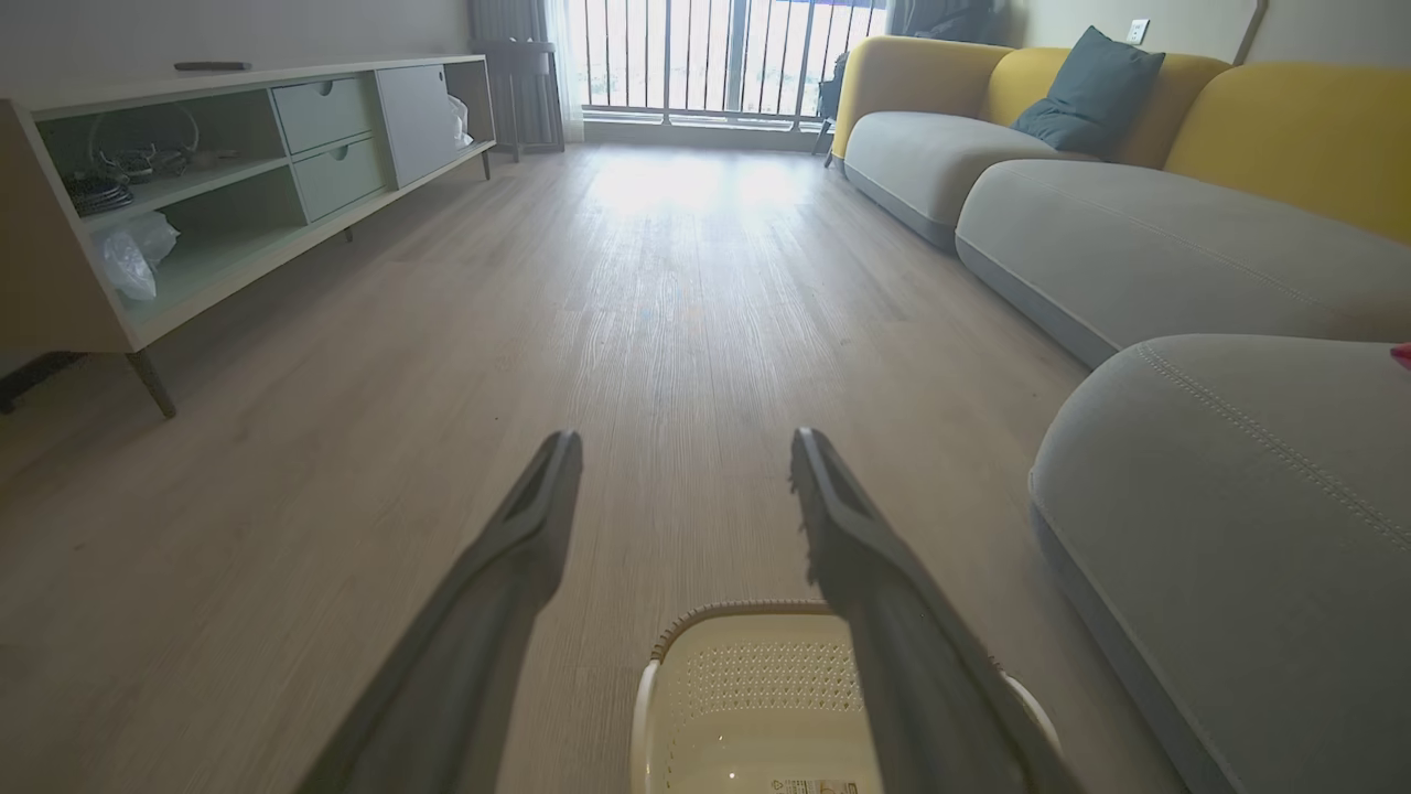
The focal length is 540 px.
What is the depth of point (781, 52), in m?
3.208
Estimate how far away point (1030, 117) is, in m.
1.800
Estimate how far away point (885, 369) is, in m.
1.123
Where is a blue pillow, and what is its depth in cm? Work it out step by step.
Pixel: (1080, 119)
Edges: (1057, 149), (1122, 43)
Span in pixels = √((1122 − 1057)² + (149 − 43)²) = 124 px
Physical span ≈ 33.8 cm
Depth = focal length × physical span / span in pixels = 540 × 33.8 / 124 = 147.2 cm
